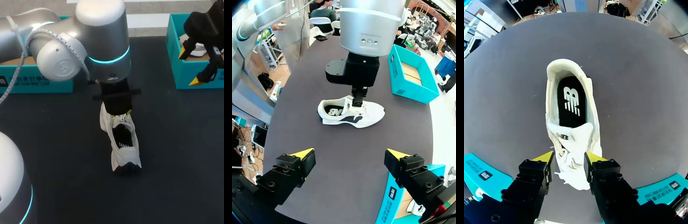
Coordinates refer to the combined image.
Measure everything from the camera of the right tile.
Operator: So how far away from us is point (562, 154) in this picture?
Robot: 15 cm
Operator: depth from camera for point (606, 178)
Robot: 6 cm
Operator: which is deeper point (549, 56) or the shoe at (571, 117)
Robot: point (549, 56)
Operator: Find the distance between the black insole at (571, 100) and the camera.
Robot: 20 cm
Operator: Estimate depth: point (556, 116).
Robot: 19 cm
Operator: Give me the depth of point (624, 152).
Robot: 23 cm
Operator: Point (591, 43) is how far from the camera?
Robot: 23 cm
